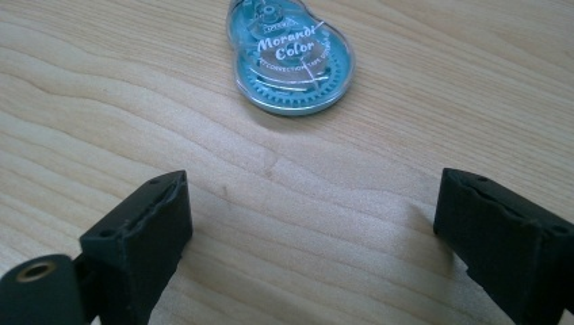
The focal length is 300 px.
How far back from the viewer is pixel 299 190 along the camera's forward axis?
0.352 feet

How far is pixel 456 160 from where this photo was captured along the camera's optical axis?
11.4 cm

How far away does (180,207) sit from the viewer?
0.258 feet

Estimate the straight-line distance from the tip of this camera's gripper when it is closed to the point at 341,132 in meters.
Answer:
0.024

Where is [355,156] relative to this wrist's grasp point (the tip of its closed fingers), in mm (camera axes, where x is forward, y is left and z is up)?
(2, -18, 9)

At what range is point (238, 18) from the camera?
0.461 ft

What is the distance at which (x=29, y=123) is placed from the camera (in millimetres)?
122

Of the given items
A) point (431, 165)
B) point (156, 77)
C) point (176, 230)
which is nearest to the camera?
point (176, 230)

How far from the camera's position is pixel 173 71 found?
13.6 cm

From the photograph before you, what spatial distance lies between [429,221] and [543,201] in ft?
0.144

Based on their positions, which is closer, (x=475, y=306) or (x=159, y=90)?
(x=475, y=306)

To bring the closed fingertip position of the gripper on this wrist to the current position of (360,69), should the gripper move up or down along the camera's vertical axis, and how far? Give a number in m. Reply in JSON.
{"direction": "up", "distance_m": 0.050}

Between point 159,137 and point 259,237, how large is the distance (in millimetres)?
59

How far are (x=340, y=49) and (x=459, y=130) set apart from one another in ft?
0.197

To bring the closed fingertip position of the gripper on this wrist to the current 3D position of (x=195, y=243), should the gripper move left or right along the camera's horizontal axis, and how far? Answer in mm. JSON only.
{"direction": "left", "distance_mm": 39}

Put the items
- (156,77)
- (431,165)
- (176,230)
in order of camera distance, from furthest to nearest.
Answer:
(156,77) > (431,165) > (176,230)

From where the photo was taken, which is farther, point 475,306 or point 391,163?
point 391,163

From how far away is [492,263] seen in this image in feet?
0.218

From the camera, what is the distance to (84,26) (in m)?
0.152

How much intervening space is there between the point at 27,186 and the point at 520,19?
0.239 metres

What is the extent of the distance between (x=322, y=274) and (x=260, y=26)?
106 mm

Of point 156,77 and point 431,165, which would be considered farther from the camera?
point 156,77

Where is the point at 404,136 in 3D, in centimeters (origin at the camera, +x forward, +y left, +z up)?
(11.9, -4.8, 1.1)

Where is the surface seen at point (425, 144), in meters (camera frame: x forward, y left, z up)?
(0.117, -0.056, 0.007)

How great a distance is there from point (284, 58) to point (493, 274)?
0.100m

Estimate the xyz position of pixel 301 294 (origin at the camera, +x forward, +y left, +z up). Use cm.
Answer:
(9.1, -0.5, -4.1)

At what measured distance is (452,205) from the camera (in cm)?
7.8
